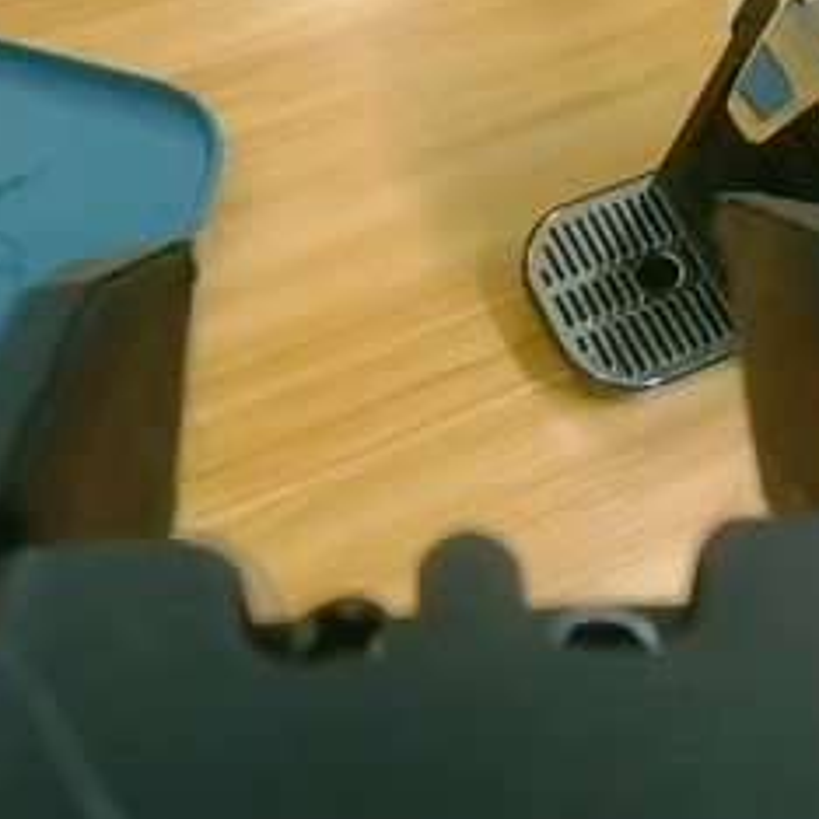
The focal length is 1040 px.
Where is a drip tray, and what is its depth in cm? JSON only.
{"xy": [624, 292], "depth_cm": 40.8}
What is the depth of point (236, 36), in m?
0.462
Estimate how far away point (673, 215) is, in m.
0.422
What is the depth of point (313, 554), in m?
0.379
